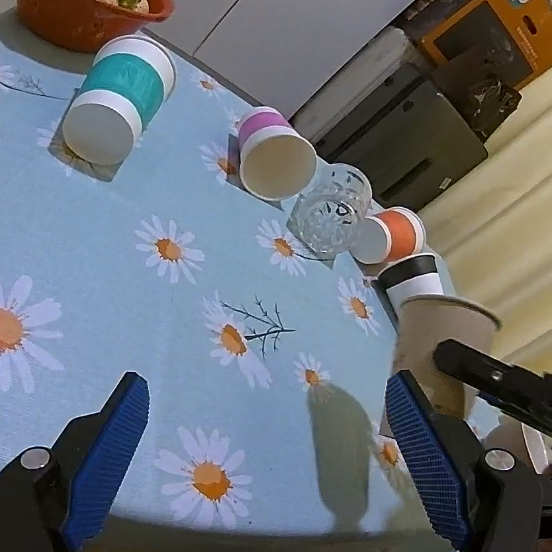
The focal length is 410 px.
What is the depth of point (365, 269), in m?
0.49
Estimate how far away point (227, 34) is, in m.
1.42
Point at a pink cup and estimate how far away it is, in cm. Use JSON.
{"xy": [276, 158], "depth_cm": 37.7}
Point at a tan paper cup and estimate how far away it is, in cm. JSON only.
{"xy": [427, 320], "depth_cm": 23.1}
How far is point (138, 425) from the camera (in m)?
0.11
